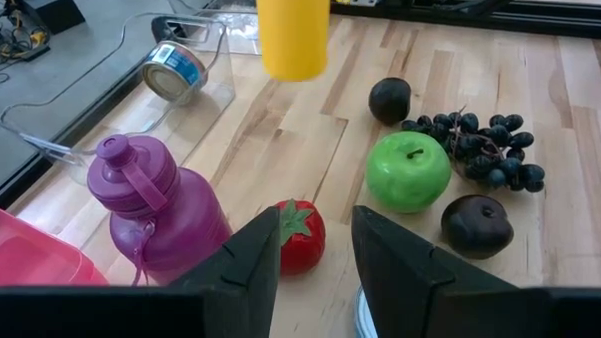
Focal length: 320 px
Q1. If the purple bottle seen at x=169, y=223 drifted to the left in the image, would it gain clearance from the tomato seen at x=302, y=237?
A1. Yes

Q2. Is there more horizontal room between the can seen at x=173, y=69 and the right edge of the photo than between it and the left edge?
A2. Yes

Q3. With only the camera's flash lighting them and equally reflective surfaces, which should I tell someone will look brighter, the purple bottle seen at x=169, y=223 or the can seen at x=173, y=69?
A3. The purple bottle

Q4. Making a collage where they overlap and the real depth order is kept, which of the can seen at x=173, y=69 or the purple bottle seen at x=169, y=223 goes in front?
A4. The purple bottle

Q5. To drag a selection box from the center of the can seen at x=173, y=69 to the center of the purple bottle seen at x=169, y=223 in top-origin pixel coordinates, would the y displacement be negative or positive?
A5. Positive

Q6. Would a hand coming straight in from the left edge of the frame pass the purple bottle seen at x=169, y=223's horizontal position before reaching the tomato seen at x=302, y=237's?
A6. Yes

